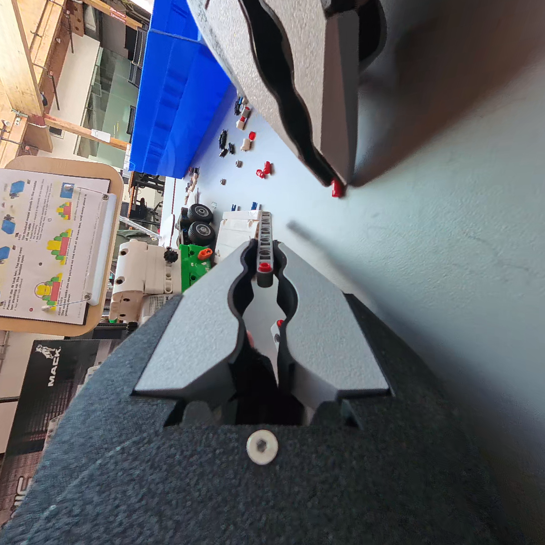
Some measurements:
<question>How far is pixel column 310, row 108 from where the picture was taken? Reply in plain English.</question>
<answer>In camera coordinates, pixel column 310, row 108 has a depth of 11.0 centimetres.</answer>
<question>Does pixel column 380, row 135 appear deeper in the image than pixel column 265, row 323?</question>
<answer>No.</answer>
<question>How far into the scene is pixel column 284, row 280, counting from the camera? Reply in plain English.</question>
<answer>The z-distance from the camera to pixel column 284, row 280 is 10.7 centimetres.</answer>
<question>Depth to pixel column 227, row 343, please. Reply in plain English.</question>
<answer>The estimated depth of pixel column 227, row 343 from the camera is 7.6 centimetres.</answer>
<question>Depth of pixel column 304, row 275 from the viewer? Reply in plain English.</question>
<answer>Pixel column 304, row 275 appears at a camera distance of 10.7 centimetres.</answer>
